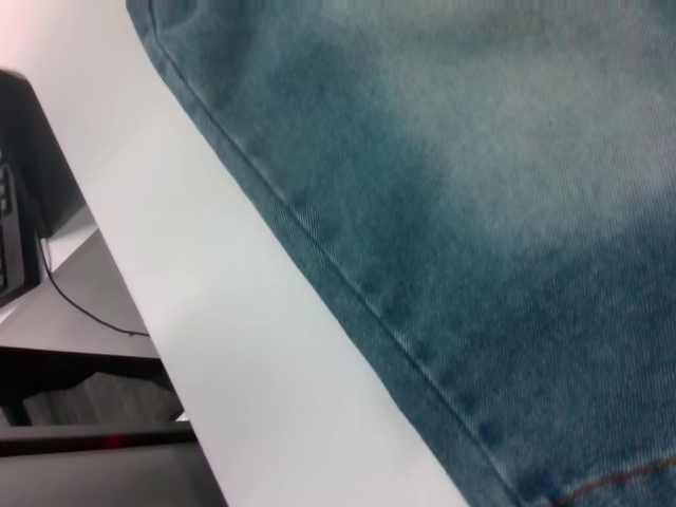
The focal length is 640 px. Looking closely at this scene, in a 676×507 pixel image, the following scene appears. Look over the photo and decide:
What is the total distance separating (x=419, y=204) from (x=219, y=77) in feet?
0.402

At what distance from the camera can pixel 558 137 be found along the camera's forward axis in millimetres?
217

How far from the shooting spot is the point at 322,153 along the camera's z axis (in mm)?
262

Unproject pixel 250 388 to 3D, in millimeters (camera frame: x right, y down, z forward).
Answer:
(-39, 55, 266)

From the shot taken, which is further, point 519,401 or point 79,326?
point 79,326

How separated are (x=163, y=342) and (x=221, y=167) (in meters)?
0.086

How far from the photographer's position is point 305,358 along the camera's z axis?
25.5 cm

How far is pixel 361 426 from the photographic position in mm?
237

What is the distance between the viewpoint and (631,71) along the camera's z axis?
0.209 metres

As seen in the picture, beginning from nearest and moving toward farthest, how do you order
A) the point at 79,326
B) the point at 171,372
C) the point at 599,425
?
1. the point at 599,425
2. the point at 171,372
3. the point at 79,326

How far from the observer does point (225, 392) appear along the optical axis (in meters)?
0.273

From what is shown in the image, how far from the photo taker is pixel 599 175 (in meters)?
0.208

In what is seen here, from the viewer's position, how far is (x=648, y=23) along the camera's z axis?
0.209 metres

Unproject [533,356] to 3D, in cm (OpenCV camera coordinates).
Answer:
(6.1, 3.3, 20.7)

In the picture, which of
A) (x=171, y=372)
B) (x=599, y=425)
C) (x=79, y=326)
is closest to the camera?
(x=599, y=425)

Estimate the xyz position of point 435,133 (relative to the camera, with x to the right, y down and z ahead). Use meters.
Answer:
(0.034, -0.045, 0.239)

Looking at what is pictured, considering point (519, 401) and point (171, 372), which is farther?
point (171, 372)

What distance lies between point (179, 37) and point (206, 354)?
0.503ft

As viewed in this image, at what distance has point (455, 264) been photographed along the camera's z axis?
0.740ft

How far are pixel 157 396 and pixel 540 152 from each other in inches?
44.77

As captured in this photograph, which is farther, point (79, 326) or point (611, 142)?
point (79, 326)

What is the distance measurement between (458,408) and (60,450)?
43.5 centimetres

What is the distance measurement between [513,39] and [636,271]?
0.308ft
